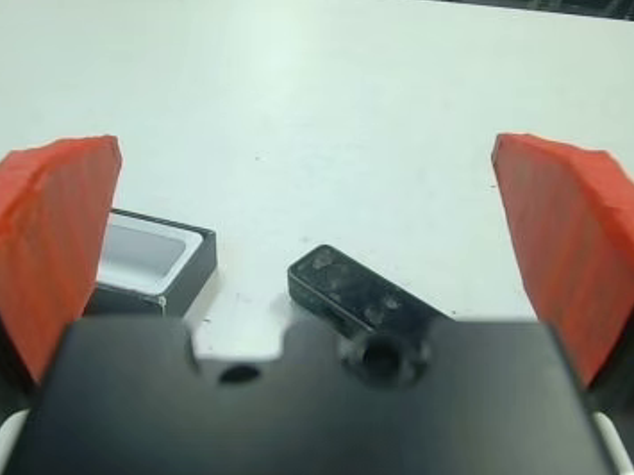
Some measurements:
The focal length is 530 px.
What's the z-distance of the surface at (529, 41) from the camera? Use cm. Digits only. 52.4
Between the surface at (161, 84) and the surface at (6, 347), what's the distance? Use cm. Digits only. 37.2
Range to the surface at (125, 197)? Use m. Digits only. 0.297
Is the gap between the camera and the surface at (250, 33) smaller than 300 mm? No
